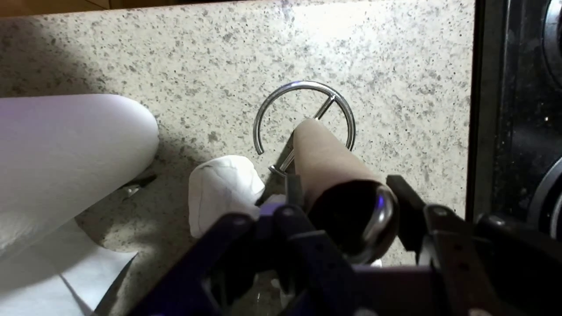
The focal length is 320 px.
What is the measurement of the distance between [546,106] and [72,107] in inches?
20.24

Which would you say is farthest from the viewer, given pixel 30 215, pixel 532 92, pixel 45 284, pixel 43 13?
pixel 43 13

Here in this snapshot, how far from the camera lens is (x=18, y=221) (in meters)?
0.199

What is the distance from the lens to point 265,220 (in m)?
0.128

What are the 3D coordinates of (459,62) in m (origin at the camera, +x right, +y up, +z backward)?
(0.224, 0.122, -0.410)

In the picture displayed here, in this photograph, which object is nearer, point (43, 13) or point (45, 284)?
point (45, 284)

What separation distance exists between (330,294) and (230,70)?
0.369 m

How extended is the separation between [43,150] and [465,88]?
17.90 inches

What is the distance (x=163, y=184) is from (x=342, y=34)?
12.02 inches

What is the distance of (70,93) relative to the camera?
0.411 meters

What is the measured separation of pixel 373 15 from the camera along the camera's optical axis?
395 mm

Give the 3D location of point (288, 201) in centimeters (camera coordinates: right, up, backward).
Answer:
(0.2, -1.9, -13.9)

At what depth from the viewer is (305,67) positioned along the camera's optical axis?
40.7 cm

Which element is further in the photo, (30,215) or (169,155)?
(169,155)

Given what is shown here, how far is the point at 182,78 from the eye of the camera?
408mm

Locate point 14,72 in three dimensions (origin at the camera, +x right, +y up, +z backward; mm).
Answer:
(-337, 108, -404)

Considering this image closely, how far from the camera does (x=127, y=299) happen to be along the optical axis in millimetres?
473

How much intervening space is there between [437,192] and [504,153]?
0.310ft

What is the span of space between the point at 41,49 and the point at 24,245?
0.293 meters

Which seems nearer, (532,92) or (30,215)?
(30,215)

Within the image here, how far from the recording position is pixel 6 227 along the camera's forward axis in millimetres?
190

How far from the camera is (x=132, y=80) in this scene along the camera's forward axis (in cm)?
40.8

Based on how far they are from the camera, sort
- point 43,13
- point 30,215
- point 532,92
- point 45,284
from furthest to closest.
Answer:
point 43,13 → point 532,92 → point 45,284 → point 30,215
